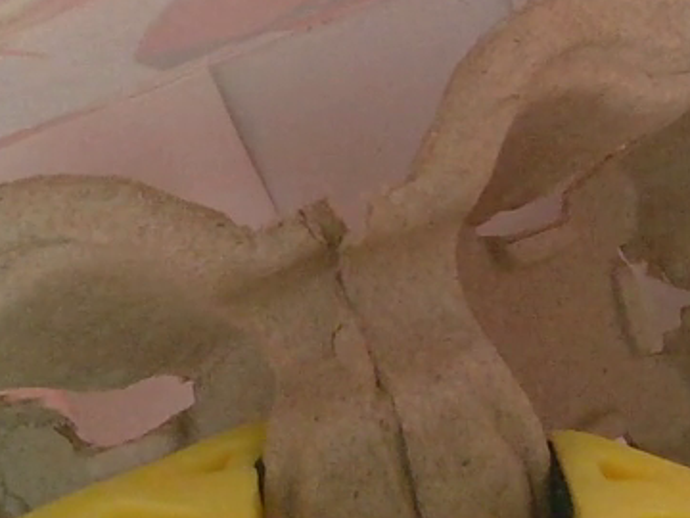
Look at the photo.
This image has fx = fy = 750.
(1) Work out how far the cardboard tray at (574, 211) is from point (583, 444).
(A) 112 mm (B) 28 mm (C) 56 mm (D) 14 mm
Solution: C
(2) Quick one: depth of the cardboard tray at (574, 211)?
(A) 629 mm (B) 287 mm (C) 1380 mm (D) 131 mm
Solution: D
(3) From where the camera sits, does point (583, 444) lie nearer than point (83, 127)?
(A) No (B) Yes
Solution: B
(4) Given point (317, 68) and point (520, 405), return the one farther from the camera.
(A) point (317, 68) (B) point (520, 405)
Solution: A
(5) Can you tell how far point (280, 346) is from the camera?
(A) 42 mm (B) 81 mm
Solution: B
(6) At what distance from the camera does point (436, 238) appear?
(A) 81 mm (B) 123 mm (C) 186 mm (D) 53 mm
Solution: A
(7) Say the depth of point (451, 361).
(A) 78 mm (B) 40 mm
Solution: A
